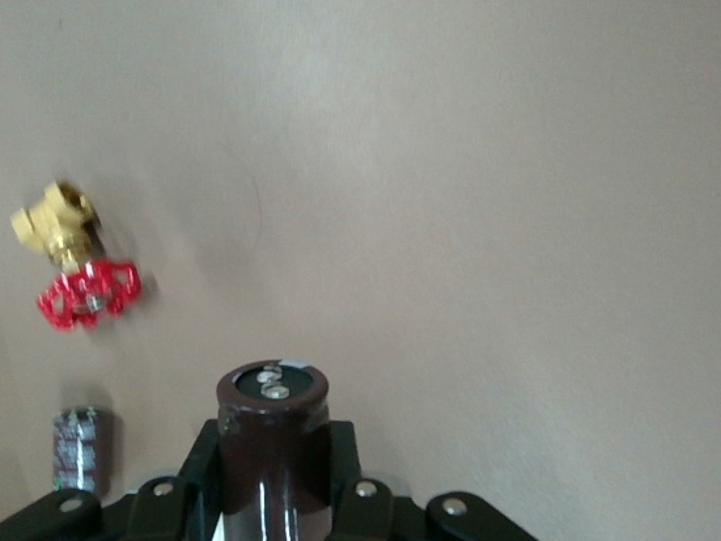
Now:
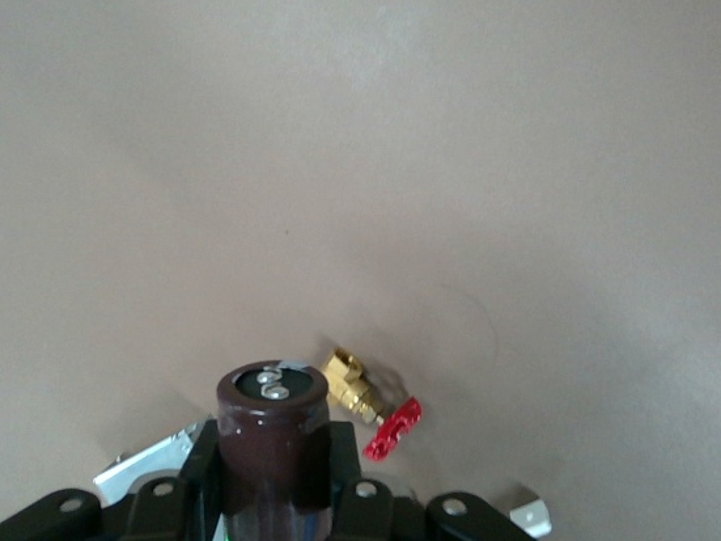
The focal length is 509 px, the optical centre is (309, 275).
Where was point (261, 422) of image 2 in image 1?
moved
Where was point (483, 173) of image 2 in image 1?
[305, 24]
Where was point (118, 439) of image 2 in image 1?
out of view
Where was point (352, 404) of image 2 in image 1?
[54, 245]
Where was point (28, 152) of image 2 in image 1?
out of view
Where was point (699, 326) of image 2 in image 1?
[479, 279]
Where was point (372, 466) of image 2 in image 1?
[73, 351]
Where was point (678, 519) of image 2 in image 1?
hidden
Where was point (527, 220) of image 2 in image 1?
[336, 96]
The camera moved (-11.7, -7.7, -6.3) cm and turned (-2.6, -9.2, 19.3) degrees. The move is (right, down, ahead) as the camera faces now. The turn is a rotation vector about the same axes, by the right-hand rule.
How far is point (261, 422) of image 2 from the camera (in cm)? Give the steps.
In image 1: it moved, so can't triangulate
Depth ≈ 13.0 cm
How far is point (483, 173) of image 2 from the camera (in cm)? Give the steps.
In image 1: (305, 24)
Lens distortion: small
Without the rotation = (305, 24) rotated by (2.6, 9.2, -19.3) degrees = (298, -2)
Disparity in x = 298 − 483 = -185 px
Pixels from centre = 298 − 309 = -11 px
Depth = (focal length × move right − pixels from centre × move ahead) / disparity = (509 × (-11.7) − (-11) × (-6.3)) / (-185) = (-5955.3 − 69.3) / (-185) = -6024.6 / (-185) = 32.6 cm
